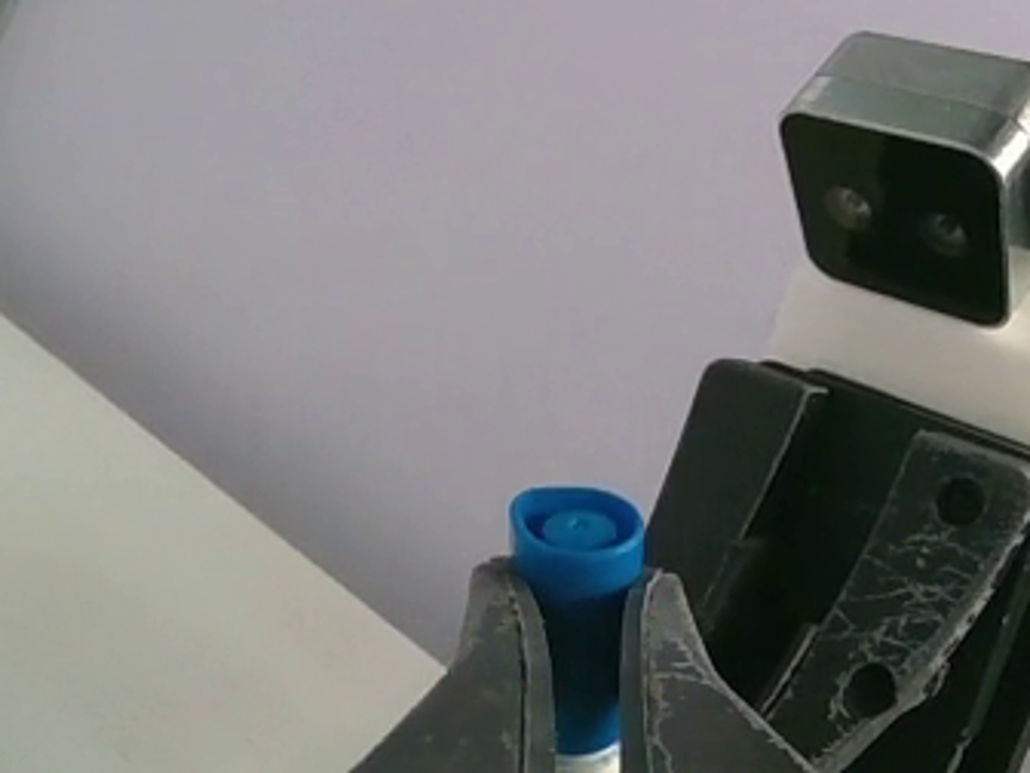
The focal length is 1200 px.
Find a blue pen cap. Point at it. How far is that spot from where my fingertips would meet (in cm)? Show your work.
Where the fingertips would meet: at (586, 605), depth: about 14.9 cm
Blue pen cap: at (577, 538), depth: about 13.6 cm
Ahead = object depth - fingertip depth = 13.6 - 14.9 = -1.3 cm
Right of the fingertips: about -0.1 cm
Down from the fingertips: about -0.9 cm
Straight-line distance = sqrt(ahead^2 + right^2 + down^2) = sqrt((-1.3)^2 + (-0.1)^2 + (-0.9)^2) = 1.6 cm
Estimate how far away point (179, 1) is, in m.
0.800
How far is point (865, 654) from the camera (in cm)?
18.1
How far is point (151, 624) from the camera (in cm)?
65.6
